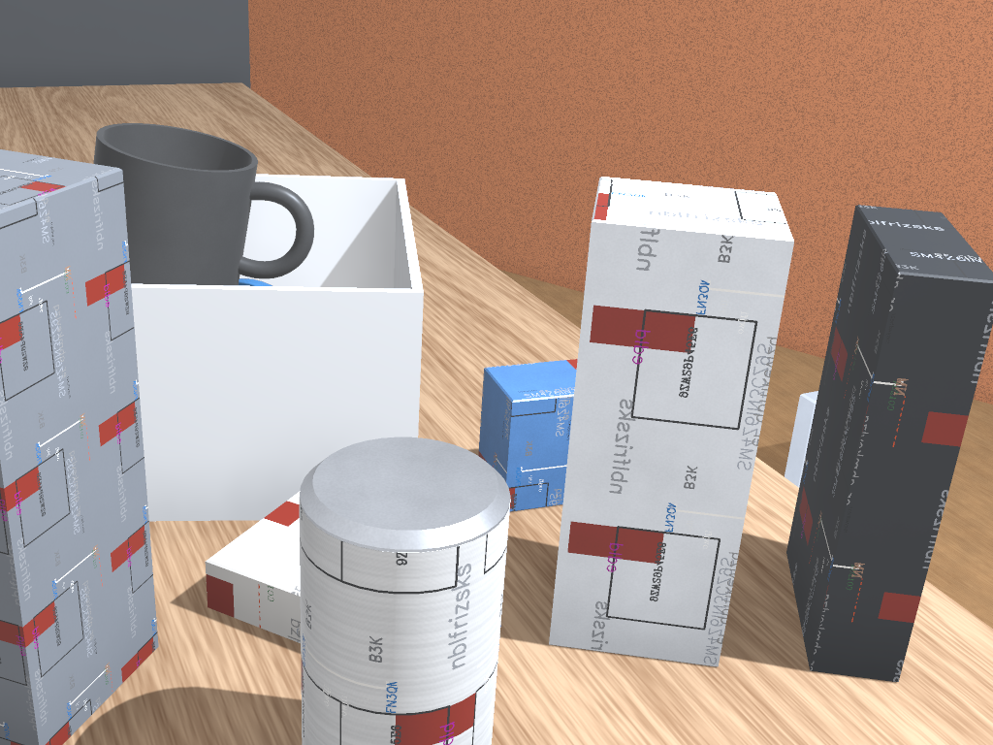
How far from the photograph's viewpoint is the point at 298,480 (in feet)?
1.78

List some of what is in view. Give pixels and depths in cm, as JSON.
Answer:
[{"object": "mug", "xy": [194, 206], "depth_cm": 57.3}]

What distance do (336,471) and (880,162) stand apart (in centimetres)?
266.2

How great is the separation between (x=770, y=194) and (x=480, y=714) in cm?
22.9

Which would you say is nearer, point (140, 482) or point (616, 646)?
point (140, 482)

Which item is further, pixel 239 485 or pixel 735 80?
pixel 735 80

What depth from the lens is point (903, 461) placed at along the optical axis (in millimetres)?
426

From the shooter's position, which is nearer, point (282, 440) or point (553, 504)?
point (282, 440)

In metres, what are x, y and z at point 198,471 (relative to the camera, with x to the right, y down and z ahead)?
(-0.142, 0.047, 0.535)

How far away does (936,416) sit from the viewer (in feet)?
1.37

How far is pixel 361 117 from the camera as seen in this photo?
3.61 m

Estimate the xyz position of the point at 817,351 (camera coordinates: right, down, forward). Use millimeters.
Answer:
(861, -56, 3006)

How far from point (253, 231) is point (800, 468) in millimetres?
1708

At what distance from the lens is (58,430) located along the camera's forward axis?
36.9 centimetres

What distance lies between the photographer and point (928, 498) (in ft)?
1.41

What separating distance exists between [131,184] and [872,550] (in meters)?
0.39

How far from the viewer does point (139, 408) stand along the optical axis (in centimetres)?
41.2

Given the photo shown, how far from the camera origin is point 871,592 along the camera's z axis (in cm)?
45.1
